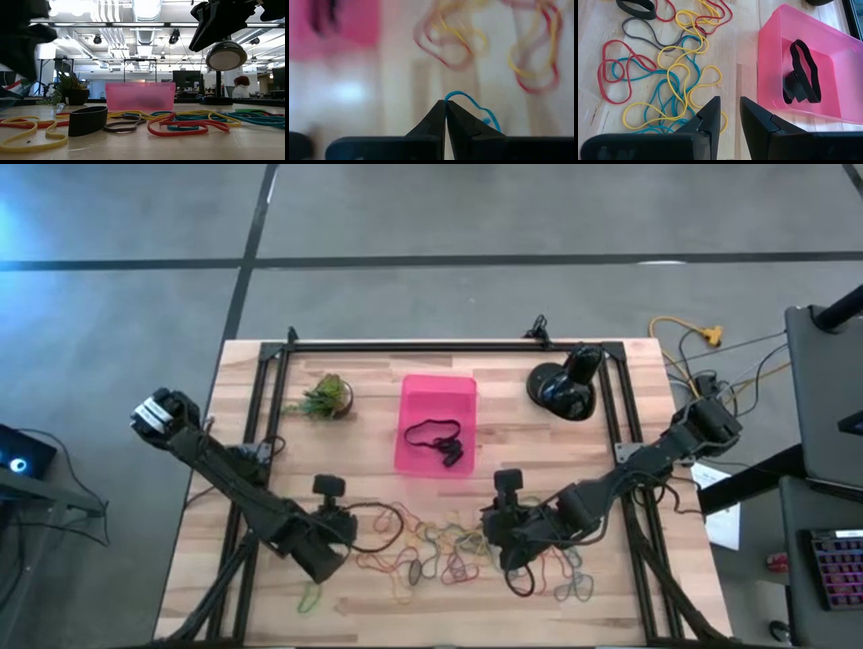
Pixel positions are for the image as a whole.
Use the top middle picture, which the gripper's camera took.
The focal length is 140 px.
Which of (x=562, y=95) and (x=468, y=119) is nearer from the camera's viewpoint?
(x=468, y=119)

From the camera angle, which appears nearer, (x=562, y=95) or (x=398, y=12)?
(x=562, y=95)

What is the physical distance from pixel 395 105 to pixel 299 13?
0.998ft

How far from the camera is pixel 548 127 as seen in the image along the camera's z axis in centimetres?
13.7

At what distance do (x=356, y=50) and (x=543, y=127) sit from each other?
0.886 feet

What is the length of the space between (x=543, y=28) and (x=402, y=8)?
17.6 cm

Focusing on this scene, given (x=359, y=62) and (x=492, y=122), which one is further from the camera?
(x=359, y=62)

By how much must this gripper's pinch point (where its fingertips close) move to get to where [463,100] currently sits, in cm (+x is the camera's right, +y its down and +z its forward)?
(2.5, 0.3, 5.9)

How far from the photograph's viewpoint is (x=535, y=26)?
0.146 meters

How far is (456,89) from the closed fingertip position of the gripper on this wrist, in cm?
6.5

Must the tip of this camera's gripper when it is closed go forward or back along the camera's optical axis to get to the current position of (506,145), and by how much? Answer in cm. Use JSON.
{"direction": "back", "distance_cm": 7.4}

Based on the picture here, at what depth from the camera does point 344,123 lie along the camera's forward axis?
0.768 ft

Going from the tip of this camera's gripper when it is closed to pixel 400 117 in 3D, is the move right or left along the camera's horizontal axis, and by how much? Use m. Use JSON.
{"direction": "left", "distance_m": 0.054}

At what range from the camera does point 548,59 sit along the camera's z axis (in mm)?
141

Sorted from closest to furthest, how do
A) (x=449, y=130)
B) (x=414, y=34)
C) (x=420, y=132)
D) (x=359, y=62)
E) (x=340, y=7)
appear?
(x=420, y=132) → (x=449, y=130) → (x=414, y=34) → (x=359, y=62) → (x=340, y=7)

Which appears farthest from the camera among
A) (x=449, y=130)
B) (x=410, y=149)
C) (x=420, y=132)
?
(x=449, y=130)

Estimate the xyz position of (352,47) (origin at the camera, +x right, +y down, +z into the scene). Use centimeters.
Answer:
(-13.3, -5.7, 23.8)

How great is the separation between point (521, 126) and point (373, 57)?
0.214 m

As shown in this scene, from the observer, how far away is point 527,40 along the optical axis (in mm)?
149

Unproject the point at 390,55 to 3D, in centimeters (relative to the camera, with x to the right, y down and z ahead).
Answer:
(-6.1, -3.8, 21.0)

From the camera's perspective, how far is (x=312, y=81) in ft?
0.888

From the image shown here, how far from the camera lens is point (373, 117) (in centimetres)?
21.3

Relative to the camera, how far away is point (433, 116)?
0.255 feet

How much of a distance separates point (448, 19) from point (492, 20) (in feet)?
0.174

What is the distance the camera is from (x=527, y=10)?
0.493ft

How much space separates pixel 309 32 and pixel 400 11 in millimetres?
210

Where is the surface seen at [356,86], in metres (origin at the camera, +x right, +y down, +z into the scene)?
(-0.122, 0.007, 0.230)
